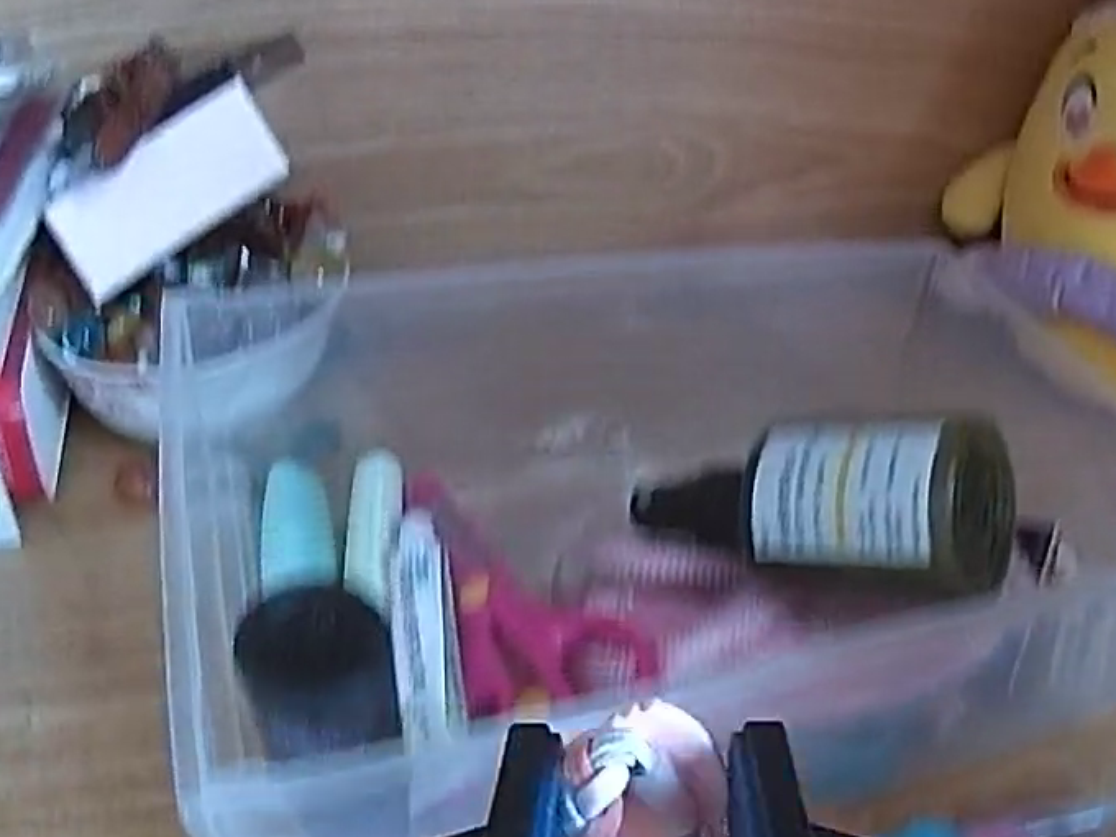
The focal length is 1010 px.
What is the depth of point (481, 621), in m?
0.251
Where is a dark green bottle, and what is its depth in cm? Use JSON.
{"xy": [865, 498], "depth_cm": 20.4}
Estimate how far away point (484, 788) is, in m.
0.169
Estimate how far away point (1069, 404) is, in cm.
29.2
